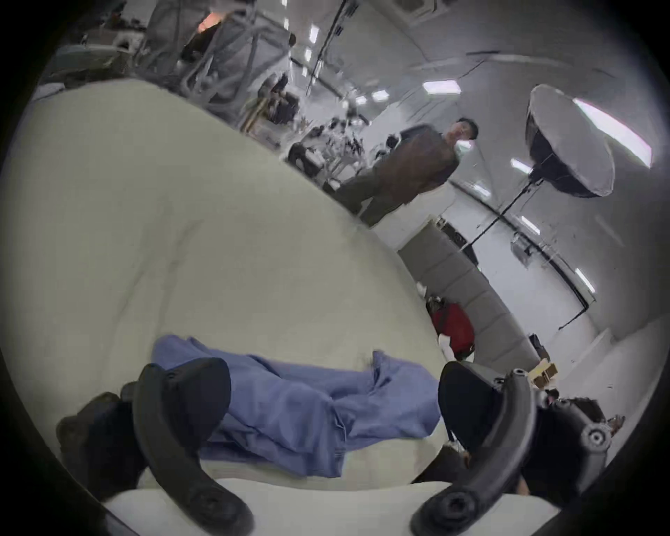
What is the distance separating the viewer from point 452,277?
1.013 m

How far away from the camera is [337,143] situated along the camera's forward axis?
322.8 cm

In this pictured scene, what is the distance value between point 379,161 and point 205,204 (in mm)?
1397

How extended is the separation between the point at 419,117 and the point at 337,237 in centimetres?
635.7

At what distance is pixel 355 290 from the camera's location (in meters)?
0.506

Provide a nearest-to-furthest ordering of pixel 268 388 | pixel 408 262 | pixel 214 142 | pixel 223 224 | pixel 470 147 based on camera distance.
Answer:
pixel 268 388
pixel 223 224
pixel 214 142
pixel 408 262
pixel 470 147

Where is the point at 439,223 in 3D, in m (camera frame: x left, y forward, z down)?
(-2.613, 4.515, -1.131)

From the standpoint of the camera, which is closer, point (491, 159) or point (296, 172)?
point (296, 172)

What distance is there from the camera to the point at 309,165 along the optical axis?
10.968 ft

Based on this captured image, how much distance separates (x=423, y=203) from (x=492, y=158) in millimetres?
5091

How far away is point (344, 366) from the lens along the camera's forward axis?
29.3cm

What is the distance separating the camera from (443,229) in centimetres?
427.6

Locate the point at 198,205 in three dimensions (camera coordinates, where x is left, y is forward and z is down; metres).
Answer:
(0.236, 0.278, -0.108)

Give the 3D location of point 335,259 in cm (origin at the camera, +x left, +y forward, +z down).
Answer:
(0.2, 54.5, -2.4)

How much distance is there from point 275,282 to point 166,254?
6.67 inches

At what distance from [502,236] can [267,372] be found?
7.261m

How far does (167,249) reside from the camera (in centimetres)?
19.0

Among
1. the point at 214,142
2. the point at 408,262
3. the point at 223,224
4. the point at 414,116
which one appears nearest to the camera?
the point at 223,224

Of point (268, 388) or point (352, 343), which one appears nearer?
point (268, 388)

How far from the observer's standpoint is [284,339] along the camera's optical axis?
249mm

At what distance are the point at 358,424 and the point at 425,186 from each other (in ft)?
5.035

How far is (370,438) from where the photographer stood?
20.0cm

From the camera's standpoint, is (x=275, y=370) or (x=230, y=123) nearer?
(x=275, y=370)
